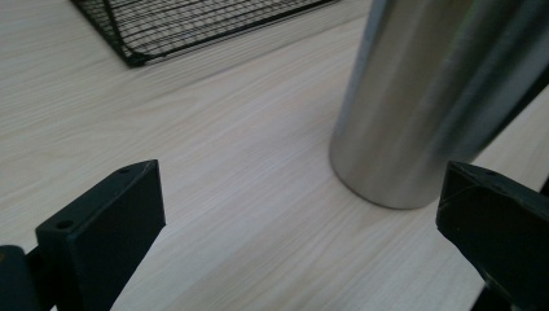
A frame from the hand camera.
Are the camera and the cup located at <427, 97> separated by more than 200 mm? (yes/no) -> no
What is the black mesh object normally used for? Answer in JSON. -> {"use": "holding or organizing items"}
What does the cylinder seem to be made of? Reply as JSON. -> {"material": "metal"}
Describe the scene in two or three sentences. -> A silvery cylindrical container, like a cup or tumbler, stands on a pale wood-grain surface, with its top out of view. Part of a black mesh basket or tray is visible at the top left. Two dark gripper fingers show at the lower left and right of the view.
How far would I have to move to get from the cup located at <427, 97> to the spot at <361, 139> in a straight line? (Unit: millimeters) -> 45 mm
